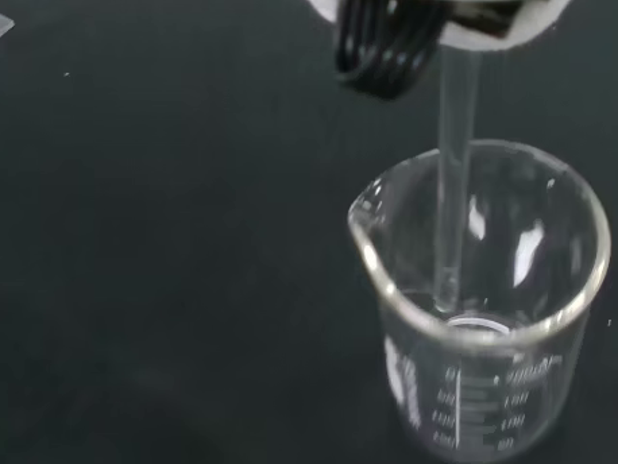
<question>What's the distance to point (580, 14) from the camera position, in millimeters? Just the number.</question>
<answer>417</answer>
<question>From this vantage point, how far off is point (248, 304), in millimeters? Just the number.</question>
<answer>341</answer>
<question>Could you estimate how far point (4, 96) is from the camera, in millimeters? Just the number.</question>
<answer>439</answer>
<question>delta depth point (101, 29) vs point (235, 213), in millimeters? Just the number.</question>
<answer>90</answer>
<question>How far from the camera would you say point (362, 174) is, in millimeters? Just the number.</question>
<answer>374</answer>
<question>If I'm looking through this camera, how far away is point (482, 374), in millimeters? Just the number.</question>
<answer>227</answer>
